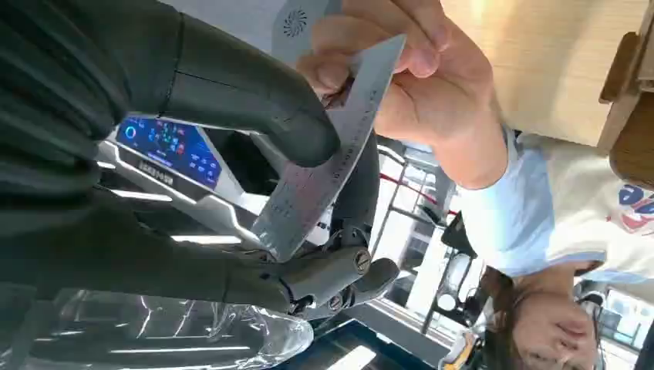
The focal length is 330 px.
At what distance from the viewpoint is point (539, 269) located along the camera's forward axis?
664 millimetres

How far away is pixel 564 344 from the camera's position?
1.907 feet

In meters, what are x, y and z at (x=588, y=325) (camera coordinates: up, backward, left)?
(-0.250, -0.596, -0.471)

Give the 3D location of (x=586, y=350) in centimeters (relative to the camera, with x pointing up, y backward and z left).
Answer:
(-28.4, -57.4, -45.0)

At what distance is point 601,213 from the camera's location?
568 millimetres

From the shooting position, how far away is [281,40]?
107.6 cm

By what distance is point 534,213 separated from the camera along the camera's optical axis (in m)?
0.589

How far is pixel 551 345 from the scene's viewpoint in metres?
0.585

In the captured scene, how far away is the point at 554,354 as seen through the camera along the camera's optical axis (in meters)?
0.578

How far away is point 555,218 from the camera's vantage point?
0.586 meters

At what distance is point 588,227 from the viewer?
585 millimetres

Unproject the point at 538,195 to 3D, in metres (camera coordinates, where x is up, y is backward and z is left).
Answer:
(-0.014, -0.578, -0.369)
